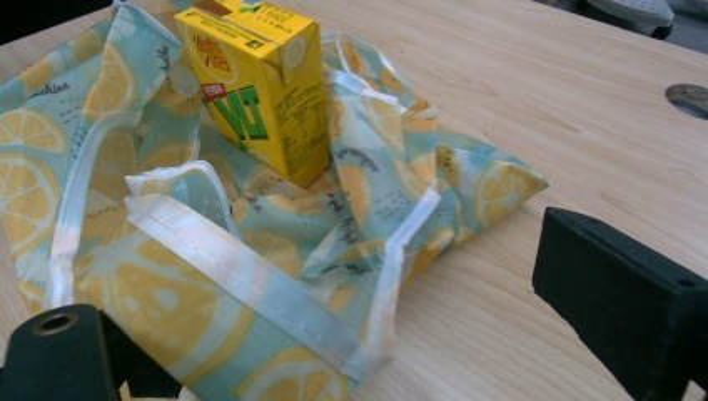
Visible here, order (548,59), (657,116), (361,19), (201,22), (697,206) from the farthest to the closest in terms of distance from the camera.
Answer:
(361,19), (548,59), (657,116), (697,206), (201,22)

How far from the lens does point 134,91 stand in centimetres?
18.7

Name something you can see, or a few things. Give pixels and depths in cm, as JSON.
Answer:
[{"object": "carton", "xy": [259, 92], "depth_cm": 17.9}]

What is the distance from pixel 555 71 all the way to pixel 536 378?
27.6 centimetres

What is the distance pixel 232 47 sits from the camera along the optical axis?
16.6cm

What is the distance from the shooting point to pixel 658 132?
28.1cm

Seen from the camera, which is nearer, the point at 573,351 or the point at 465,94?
the point at 573,351

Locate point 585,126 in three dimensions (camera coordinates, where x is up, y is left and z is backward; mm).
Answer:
(59, -184, -286)

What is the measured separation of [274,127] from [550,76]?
269mm

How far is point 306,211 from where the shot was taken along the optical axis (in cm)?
20.7

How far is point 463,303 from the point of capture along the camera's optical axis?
200 millimetres

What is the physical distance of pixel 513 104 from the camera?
0.30 m

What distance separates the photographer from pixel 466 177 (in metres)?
0.21

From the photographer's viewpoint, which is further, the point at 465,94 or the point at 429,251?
the point at 465,94

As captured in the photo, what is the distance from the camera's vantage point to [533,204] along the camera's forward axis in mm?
240

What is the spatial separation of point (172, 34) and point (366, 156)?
128 mm

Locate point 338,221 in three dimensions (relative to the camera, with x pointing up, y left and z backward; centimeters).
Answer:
(-1.2, 0.9, -20.5)

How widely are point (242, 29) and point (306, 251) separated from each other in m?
0.12
